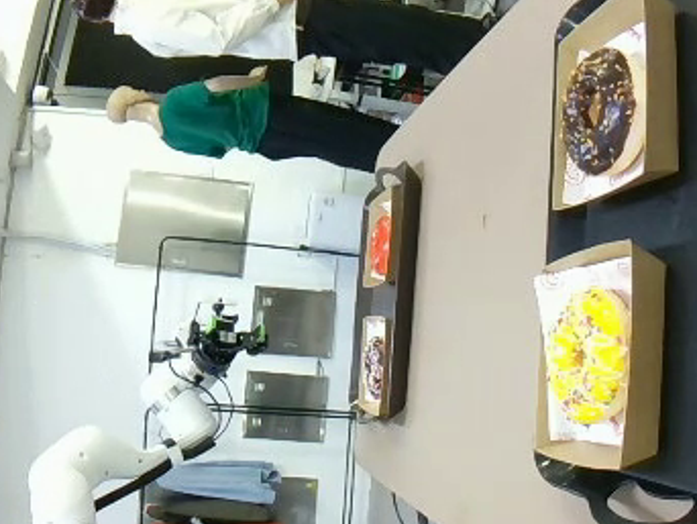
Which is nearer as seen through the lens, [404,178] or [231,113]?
[404,178]

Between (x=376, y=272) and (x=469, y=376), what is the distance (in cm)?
38.9

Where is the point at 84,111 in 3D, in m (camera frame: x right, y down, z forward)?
(-1.713, -1.004, 4.560)

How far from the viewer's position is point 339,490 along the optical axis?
14.713 ft

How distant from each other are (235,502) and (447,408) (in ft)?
11.858

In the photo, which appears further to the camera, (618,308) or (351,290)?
(351,290)

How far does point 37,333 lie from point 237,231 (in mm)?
1398

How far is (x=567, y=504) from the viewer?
0.530 metres

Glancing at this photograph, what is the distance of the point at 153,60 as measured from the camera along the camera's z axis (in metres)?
4.727

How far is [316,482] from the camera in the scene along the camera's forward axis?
4473 mm

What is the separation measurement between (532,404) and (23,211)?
4.401 metres

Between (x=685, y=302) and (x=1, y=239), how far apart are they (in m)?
4.477

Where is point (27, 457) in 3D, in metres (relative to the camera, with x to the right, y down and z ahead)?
(-1.972, 1.134, 4.104)

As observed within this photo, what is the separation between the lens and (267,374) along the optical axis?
4536 mm

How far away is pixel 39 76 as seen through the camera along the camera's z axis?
4517 mm

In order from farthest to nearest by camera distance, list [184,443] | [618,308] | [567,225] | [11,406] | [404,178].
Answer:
[11,406], [184,443], [404,178], [567,225], [618,308]

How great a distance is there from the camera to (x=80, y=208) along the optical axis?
14.668ft

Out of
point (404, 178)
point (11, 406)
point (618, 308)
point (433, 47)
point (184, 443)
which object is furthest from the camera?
point (11, 406)

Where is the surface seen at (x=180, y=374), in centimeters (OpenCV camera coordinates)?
(-34.0, 21.9, 144.9)

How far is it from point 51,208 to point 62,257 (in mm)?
326

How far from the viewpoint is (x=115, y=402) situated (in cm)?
427.1

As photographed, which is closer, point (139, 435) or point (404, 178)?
point (404, 178)

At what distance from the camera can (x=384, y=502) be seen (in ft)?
13.837
